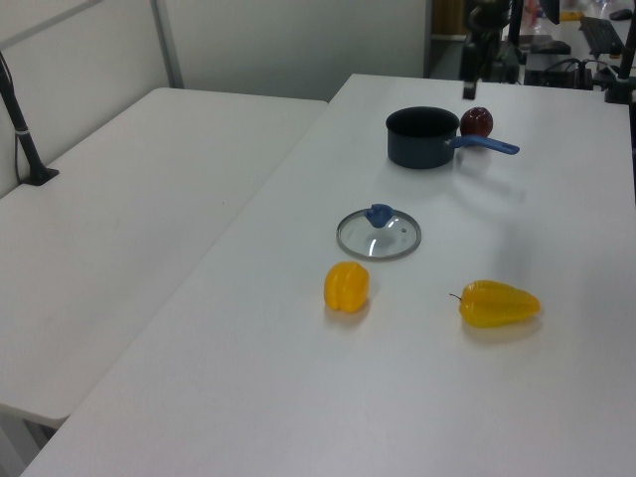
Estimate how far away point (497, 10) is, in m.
0.952
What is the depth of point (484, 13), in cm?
95.6
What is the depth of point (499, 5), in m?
0.947
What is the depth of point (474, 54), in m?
0.968
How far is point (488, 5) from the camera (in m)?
0.946
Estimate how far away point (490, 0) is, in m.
0.947
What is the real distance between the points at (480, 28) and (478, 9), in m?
0.029
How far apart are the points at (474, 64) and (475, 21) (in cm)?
6.7
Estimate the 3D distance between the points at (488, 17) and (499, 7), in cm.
2.1
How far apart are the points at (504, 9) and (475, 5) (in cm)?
4.6
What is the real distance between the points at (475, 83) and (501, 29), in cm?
9.3
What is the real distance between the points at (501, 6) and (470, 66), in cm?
9.9
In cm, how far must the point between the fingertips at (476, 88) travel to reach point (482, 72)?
4.5
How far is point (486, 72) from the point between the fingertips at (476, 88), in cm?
4.6
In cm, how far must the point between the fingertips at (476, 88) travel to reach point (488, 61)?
5.6
